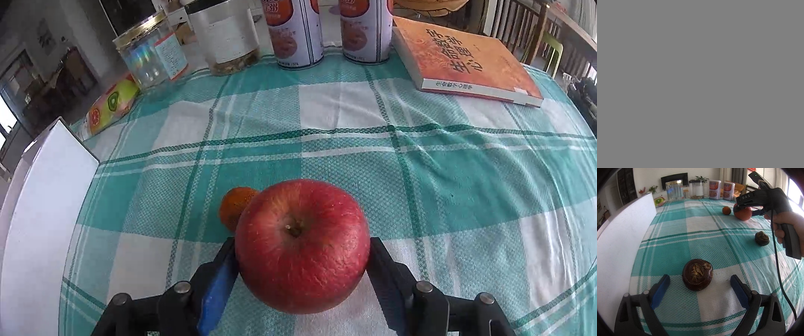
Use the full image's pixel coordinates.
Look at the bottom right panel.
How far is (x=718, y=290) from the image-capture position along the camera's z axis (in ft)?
0.336

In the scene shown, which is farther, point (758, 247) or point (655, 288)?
point (758, 247)

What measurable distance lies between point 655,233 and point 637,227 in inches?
2.12

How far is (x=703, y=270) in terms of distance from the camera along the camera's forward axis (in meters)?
0.098

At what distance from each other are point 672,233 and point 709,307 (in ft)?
0.555

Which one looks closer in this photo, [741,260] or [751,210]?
[741,260]

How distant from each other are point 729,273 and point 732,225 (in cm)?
14.2

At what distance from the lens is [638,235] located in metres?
0.153

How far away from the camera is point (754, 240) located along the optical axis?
165 mm

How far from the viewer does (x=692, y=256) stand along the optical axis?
138 millimetres

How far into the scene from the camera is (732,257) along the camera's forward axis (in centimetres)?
13.6

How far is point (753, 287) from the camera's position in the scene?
0.099 m

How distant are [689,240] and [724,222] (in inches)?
4.71

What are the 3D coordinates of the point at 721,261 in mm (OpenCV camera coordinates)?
(38, 13, 132)

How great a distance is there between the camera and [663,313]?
0.080 m

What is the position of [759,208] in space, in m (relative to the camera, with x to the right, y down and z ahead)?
(0.384, -0.290, 0.341)

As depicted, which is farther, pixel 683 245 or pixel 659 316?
pixel 683 245
